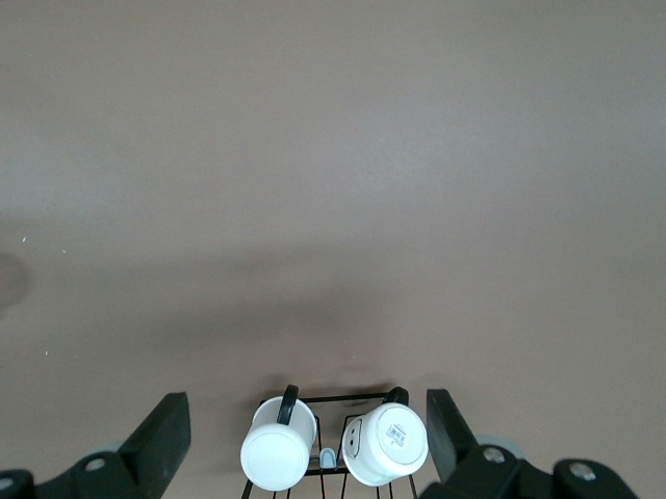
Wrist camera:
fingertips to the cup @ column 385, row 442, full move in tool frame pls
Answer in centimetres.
7.6cm right; 21.9cm down; 31.6cm forward
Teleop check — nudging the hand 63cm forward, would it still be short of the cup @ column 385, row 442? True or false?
False
